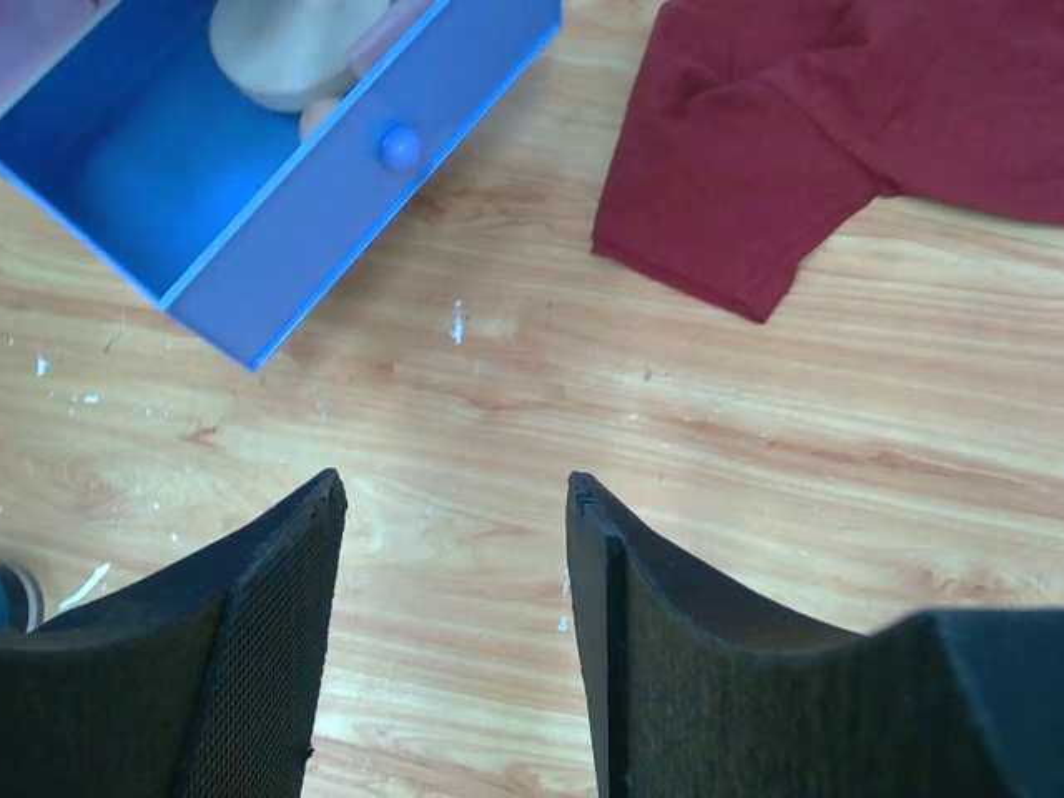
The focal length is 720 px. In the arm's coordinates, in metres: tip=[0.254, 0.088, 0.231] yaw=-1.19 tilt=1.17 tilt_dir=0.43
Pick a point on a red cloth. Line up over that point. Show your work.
Red cloth: at (998, 107)
Going straight down, the gripper lands at: (525, 562)
Offset right in the image ≈ 0.261 m
Offset up in the image ≈ 0.239 m
Image right, in the arm's axes = (cos(yaw), sin(yaw)) = (cos(-1.19), sin(-1.19)) = (0.372, -0.928)
Image up, in the arm's axes = (-sin(yaw), cos(yaw)) = (0.928, 0.372)
Move = offset right × image right + offset up × image up = 0.261 × (0.372, -0.928) + 0.239 × (0.928, 0.372) = (0.319, -0.153) m
Goal = tip + move = (0.254, 0.088) + (0.319, -0.153) = (0.573, -0.065) m
Distance to move = √(0.319² + (-0.153)²) = 0.354 m
Lined up already (within 0.02 m)? 0.354 ≥ 0.02, so no
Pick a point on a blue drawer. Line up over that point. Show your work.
Blue drawer: at (127, 145)
Going straight down, the gripper lands at: (525, 562)
Offset right in the image ≈ -0.184 m
Offset up in the image ≈ 0.190 m
Image right, in the arm's axes = (cos(yaw), sin(yaw)) = (cos(-1.19), sin(-1.19)) = (0.372, -0.928)
Image up, in the arm's axes = (-sin(yaw), cos(yaw)) = (0.928, 0.372)
Move = offset right × image right + offset up × image up = -0.184 × (0.372, -0.928) + 0.190 × (0.928, 0.372) = (0.108, 0.241) m
Goal = tip + move = (0.254, 0.088) + (0.108, 0.241) = (0.362, 0.329) m
Distance to move = √(0.108² + 0.241²) = 0.264 m
Lined up already (within 0.02 m)? 0.264 ≥ 0.02, so no
